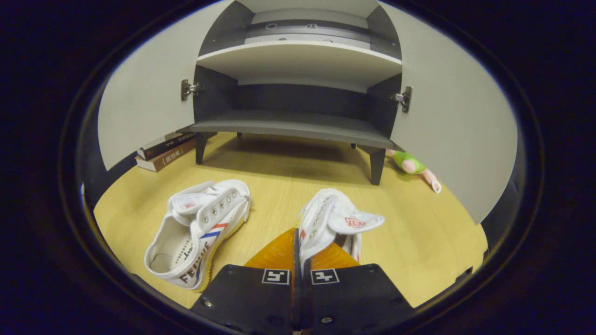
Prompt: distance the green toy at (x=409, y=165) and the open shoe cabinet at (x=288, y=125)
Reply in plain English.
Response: The Euclidean distance from the green toy at (x=409, y=165) to the open shoe cabinet at (x=288, y=125) measures 33.9 cm.

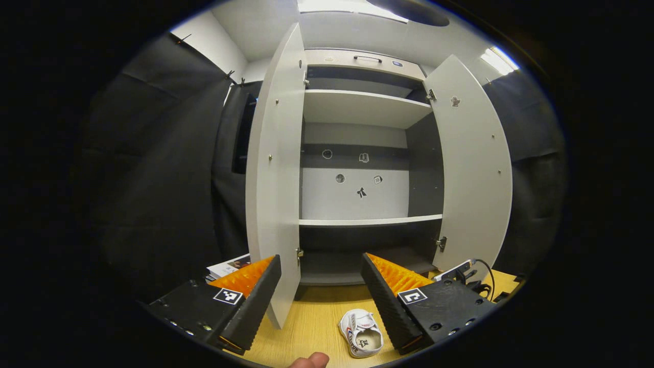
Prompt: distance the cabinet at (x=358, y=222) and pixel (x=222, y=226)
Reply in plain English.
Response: The Euclidean distance from the cabinet at (x=358, y=222) to pixel (x=222, y=226) measures 75.4 cm.

